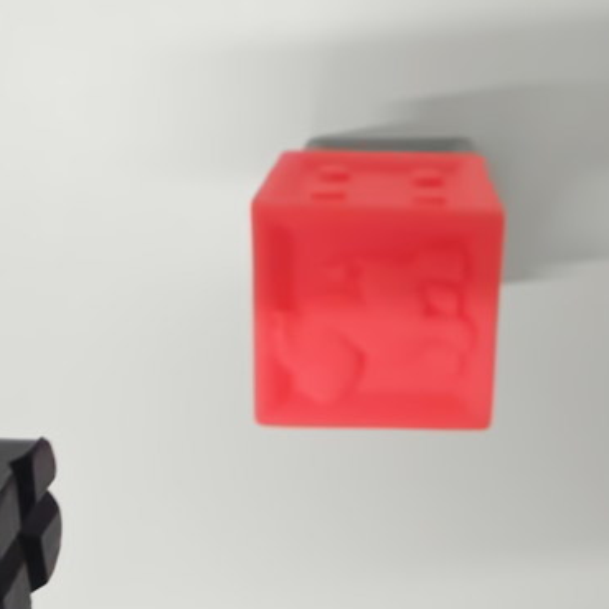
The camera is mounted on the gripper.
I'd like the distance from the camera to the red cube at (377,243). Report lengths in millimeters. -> 180
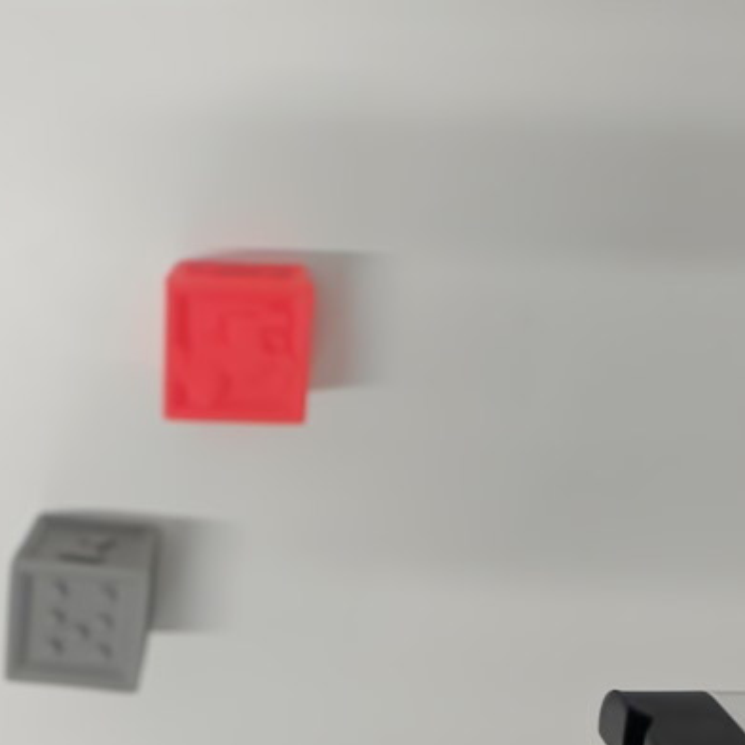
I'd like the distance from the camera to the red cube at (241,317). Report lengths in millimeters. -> 354
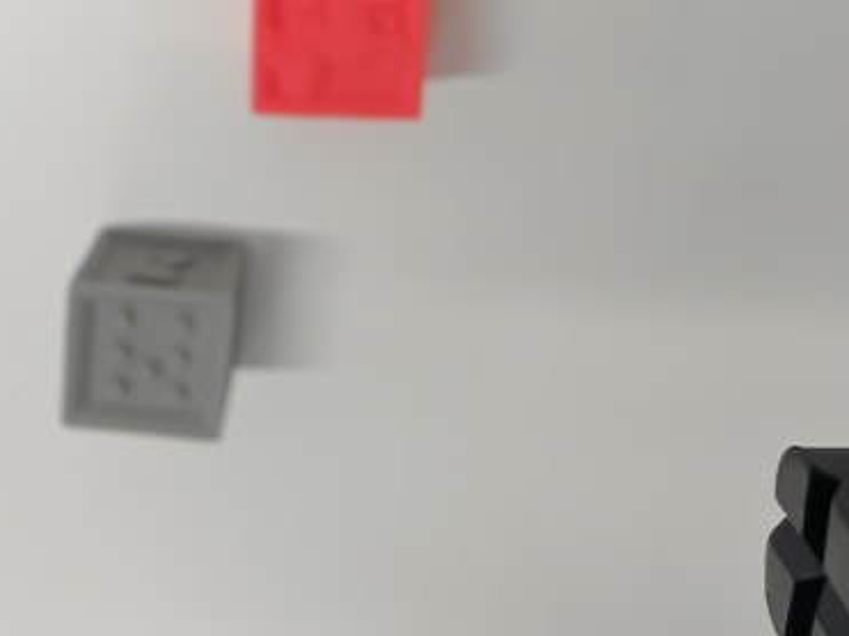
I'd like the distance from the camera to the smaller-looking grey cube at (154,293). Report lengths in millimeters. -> 382
